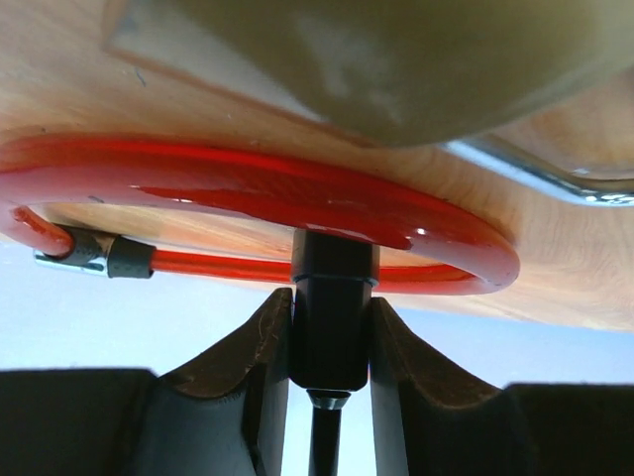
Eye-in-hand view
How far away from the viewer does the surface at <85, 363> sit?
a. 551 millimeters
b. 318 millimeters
a
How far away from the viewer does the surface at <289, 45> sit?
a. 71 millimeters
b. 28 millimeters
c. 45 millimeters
c
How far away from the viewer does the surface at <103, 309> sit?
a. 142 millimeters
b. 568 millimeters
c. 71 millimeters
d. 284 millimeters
b
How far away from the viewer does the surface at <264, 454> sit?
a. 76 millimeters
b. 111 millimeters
a
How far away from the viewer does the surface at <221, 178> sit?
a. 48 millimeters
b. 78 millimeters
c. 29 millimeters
b
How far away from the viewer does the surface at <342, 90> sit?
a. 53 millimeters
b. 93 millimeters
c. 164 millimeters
a
